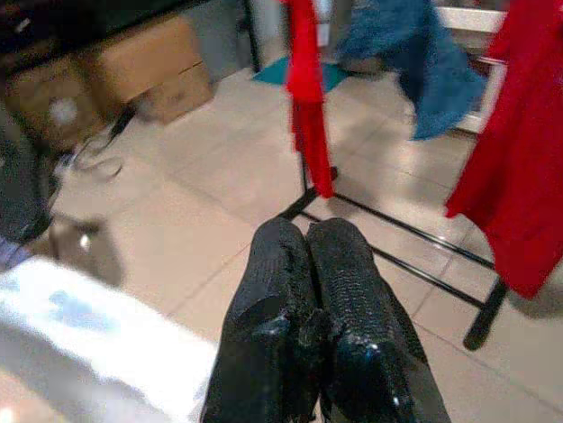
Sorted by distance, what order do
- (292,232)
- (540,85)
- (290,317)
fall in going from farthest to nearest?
(540,85), (292,232), (290,317)

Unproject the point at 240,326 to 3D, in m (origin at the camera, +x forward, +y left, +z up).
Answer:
(0.062, 0.007, -0.020)

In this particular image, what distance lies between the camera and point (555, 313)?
0.894 meters

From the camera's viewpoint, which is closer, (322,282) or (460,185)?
(322,282)

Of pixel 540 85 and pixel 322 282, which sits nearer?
pixel 322 282

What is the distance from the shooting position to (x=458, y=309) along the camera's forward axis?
937 millimetres

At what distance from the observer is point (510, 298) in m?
0.932

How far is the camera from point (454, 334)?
2.949 feet

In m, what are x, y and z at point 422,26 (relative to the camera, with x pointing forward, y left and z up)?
(0.612, -0.240, 0.316)

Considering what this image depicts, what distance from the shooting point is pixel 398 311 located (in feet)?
0.230

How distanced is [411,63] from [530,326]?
698mm

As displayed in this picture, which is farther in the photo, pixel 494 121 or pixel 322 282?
pixel 494 121

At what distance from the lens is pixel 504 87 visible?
2.251 ft

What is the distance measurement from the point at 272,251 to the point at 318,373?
0.083ft

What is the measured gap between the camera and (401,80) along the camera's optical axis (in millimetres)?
738

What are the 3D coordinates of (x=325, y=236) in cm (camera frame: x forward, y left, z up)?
(8.4, -1.0, -0.6)

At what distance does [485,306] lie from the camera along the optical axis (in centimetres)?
92.2

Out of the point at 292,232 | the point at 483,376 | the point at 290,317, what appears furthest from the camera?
the point at 483,376

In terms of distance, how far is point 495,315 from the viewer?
90.7cm

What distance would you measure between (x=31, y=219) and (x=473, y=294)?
1.160 meters

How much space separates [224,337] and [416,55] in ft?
2.348

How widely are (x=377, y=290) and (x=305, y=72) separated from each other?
2.621 feet
